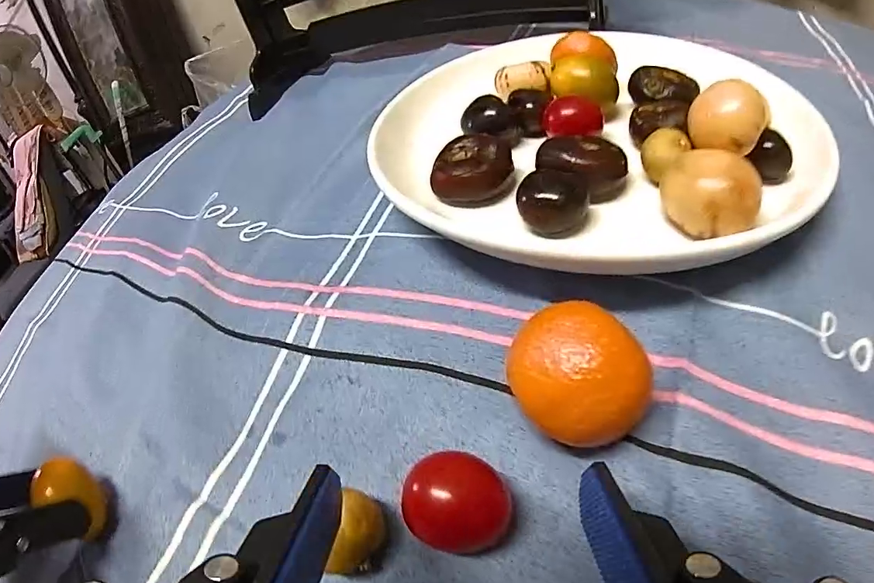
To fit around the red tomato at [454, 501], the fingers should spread 3 cm.
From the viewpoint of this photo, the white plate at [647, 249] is 15 cm away.
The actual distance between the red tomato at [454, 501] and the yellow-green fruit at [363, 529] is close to 3 cm.
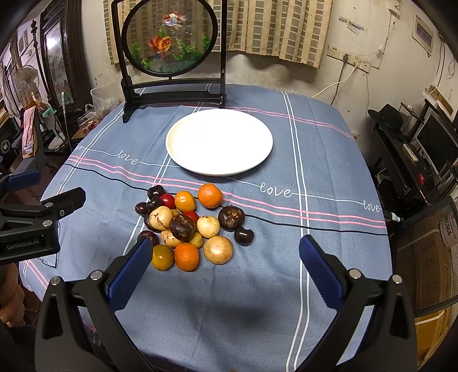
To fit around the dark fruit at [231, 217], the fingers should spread 4 cm.
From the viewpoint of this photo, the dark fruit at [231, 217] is 29 cm away.
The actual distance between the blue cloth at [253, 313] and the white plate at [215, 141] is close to 38 cm.
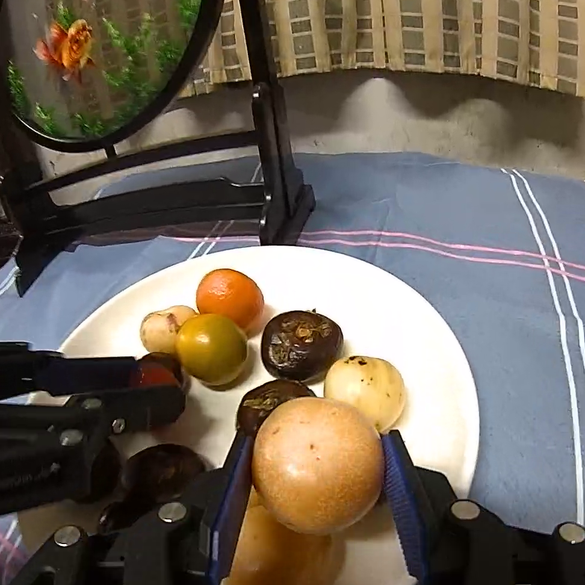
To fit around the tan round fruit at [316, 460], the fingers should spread 4 cm.
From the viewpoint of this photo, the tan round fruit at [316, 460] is 10 cm away.
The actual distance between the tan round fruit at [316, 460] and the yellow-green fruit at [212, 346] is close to 11 cm.
